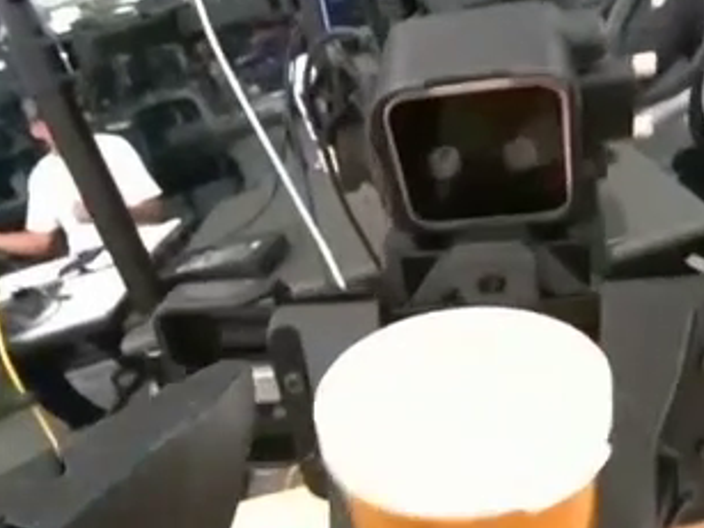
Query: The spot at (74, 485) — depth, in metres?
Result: In this image, the depth of the spot at (74, 485) is roughly 0.071 m.
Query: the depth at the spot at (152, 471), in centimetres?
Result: The spot at (152, 471) appears at a camera distance of 7.9 cm.
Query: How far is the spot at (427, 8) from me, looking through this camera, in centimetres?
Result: In camera coordinates, the spot at (427, 8) has a depth of 23.0 cm.
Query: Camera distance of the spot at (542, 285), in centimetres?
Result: The spot at (542, 285) has a depth from the camera of 18.9 cm.
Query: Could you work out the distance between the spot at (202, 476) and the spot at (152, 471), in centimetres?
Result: The spot at (202, 476) and the spot at (152, 471) sit about 1.4 cm from each other.
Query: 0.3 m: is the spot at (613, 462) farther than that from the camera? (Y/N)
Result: N
